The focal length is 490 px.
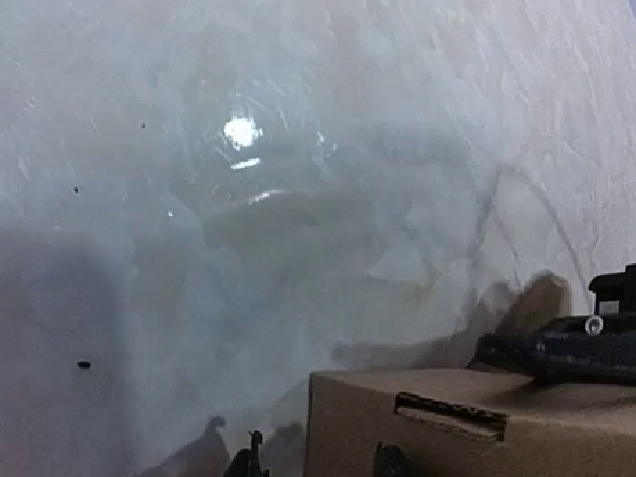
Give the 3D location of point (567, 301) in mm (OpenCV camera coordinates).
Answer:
(135, 35, 241)

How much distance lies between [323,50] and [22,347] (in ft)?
0.39

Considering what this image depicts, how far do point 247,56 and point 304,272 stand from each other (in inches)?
2.41

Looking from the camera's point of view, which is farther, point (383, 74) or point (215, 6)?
point (383, 74)

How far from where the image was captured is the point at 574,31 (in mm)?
302

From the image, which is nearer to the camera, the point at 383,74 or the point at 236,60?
the point at 236,60

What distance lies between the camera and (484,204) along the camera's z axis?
192mm

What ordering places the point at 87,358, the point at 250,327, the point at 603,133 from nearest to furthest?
the point at 87,358
the point at 250,327
the point at 603,133

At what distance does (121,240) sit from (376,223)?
79 mm

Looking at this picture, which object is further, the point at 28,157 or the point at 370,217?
the point at 370,217

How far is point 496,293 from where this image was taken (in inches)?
7.60

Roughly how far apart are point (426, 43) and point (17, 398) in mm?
178

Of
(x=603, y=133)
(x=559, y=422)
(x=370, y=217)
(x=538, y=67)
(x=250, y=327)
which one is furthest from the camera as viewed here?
(x=603, y=133)

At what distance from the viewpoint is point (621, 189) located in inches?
12.91

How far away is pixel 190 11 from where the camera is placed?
116mm

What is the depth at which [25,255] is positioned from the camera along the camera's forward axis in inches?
3.48

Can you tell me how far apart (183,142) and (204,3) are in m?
0.04

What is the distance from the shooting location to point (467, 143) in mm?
189

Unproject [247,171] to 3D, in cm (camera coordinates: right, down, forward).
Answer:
(-1.8, -1.7, 12.4)

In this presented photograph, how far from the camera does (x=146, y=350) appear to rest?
0.10m

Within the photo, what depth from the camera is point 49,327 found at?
90 mm

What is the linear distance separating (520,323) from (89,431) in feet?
0.59

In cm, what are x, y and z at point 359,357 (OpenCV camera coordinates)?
(1.2, 3.5, 14.3)
